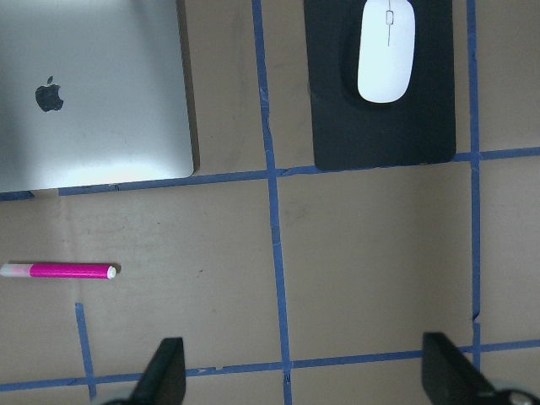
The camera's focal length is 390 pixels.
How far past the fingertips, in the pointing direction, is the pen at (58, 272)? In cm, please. 29.6
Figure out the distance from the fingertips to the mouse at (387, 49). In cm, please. 36.2
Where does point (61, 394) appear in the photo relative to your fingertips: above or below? below
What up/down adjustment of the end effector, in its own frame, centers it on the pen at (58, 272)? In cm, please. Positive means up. -5.7
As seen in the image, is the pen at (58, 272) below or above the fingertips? above
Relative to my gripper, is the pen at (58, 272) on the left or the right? left
